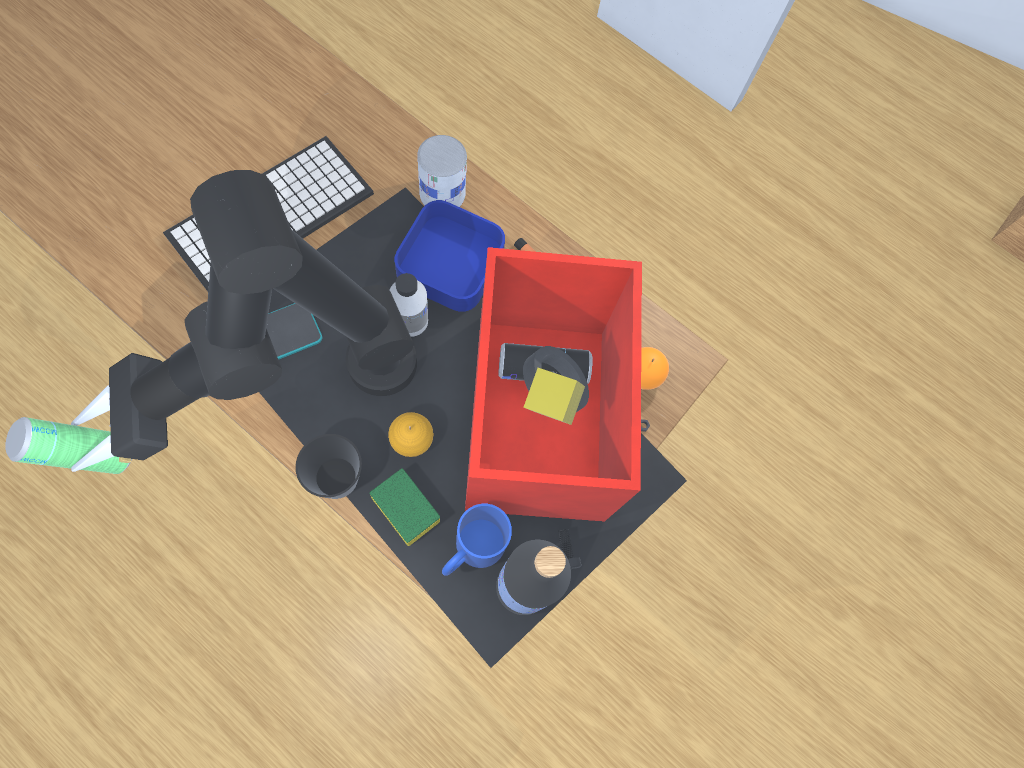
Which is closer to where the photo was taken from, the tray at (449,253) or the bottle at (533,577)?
the bottle
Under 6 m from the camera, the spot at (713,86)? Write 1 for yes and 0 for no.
1
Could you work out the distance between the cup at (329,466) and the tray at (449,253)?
about 0.38 m
